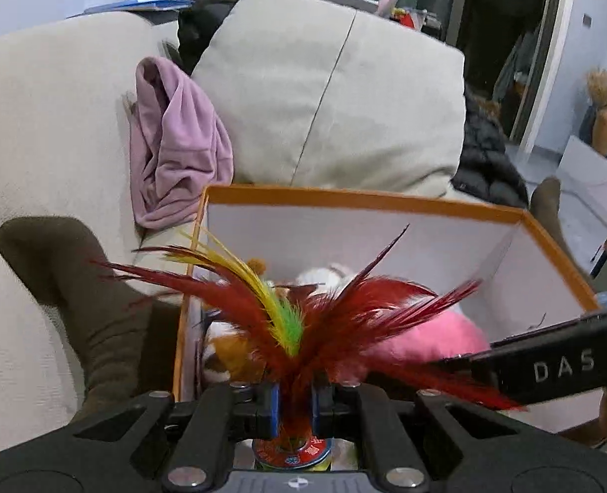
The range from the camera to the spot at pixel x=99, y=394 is 187 mm.
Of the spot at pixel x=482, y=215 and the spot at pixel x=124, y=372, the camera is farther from the spot at pixel x=482, y=215.
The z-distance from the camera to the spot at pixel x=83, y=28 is 368 mm.
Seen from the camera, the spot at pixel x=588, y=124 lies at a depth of 2042 mm.
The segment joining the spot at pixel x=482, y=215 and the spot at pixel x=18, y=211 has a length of 387 mm.
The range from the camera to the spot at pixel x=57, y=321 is 241 mm.
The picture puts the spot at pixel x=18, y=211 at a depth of 225 mm.
